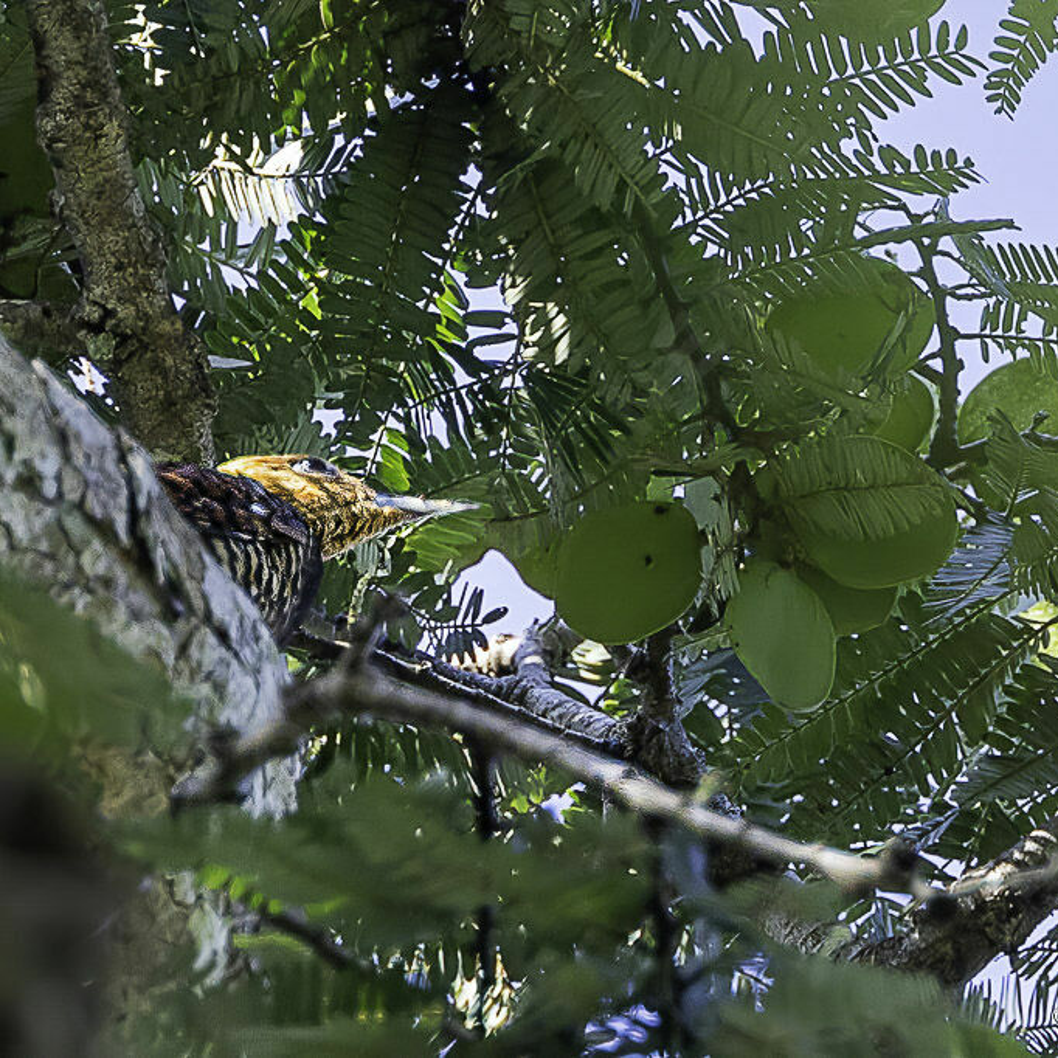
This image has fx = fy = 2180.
Prompt: Tell me the distance from the viewpoint to the bird perched on branch. In cm, please. A rough figure will do.
Response: 64

